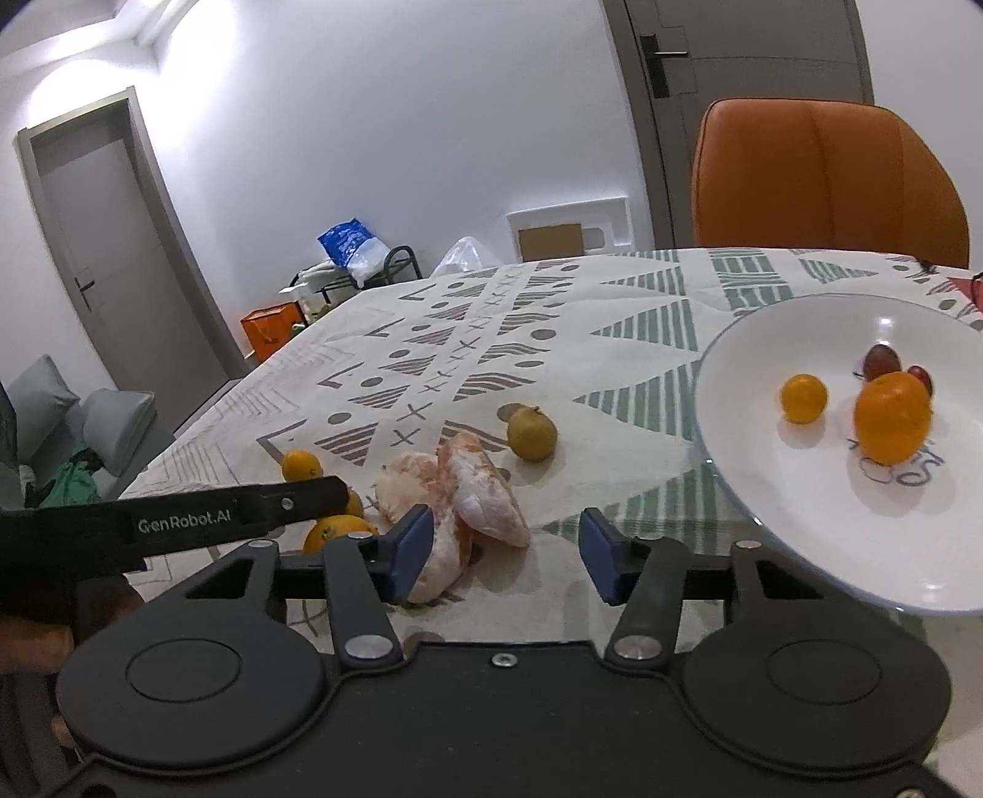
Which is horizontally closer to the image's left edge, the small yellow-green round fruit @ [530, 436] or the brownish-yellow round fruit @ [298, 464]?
The brownish-yellow round fruit

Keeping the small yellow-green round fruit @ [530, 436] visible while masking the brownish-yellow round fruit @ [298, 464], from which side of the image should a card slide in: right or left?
Left

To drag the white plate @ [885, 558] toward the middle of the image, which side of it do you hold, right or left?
Left

